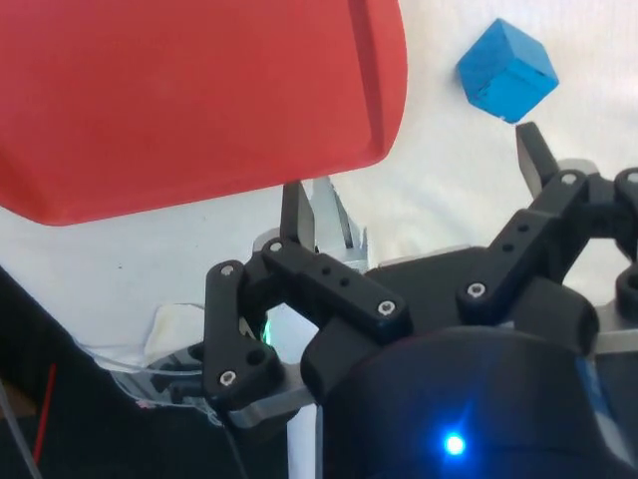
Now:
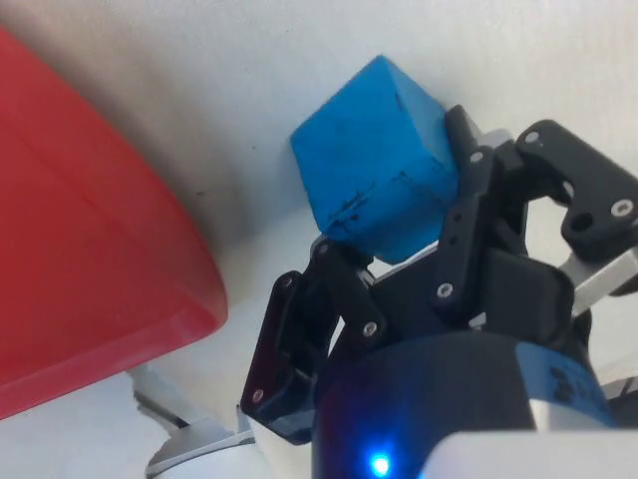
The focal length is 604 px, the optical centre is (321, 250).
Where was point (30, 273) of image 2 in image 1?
[306, 96]
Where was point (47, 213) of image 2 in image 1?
[333, 60]
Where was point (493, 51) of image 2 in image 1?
[568, 23]
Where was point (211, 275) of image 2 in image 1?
[399, 113]
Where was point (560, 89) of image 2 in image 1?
[598, 54]
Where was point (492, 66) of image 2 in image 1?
[566, 31]
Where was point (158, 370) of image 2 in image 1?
[335, 183]
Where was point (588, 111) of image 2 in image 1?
[611, 72]
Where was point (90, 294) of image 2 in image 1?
[324, 120]
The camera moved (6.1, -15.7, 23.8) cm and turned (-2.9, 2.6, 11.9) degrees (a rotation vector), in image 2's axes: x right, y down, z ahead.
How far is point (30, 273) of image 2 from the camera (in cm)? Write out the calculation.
Match in image 1: (306, 96)
Lens distortion: small
Without the rotation = (306, 96) rotated by (2.9, -2.6, -11.9) degrees = (243, 72)
Disparity in x = 243 − 30 = 213 px
Pixels from centre = 243 − 321 = -78 px
Depth = (focal length × move right − pixels from centre × move ahead) / disparity = (604 × 6.1 − (-78) × 23.8) / 213 = (3684.4 − (-1856.4)) / 213 = 5540.8 / 213 = 26.0 cm
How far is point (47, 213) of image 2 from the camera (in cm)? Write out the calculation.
Match in image 1: (333, 60)
Lens distortion: small
Without the rotation = (333, 60) rotated by (2.9, -2.6, -11.9) degrees = (262, 30)
Disparity in x = 262 − 47 = 215 px
Pixels from centre = 262 − 321 = -59 px
Depth = (focal length × move right − pixels from centre × move ahead) / disparity = (604 × 6.1 − (-59) × 23.8) / 215 = (3684.4 − (-1404.2)) / 215 = 5088.6 / 215 = 23.7 cm
